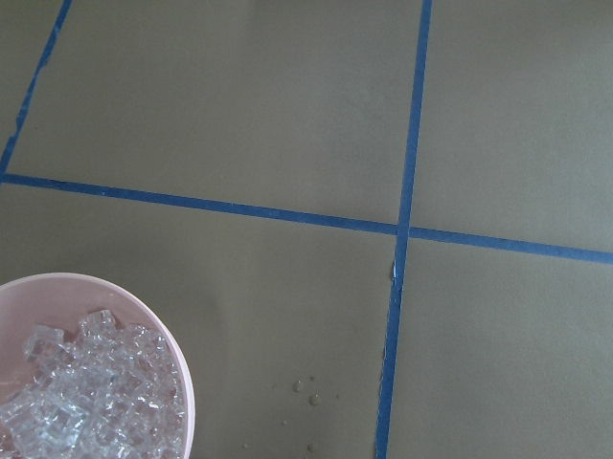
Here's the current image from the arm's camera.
- depth of the ice located at (86, 402) (centimetres): 33.1
- farther object (the surface at (121, 47) | the surface at (352, 362)): surface at (121, 47)
- real distance the surface at (244, 207) to the ice located at (86, 402) (centimetres): 20.4
- viewer distance to the surface at (403, 417) (centimetres): 36.1
- the surface at (222, 177) z distance from camera (centimetres): 43.1
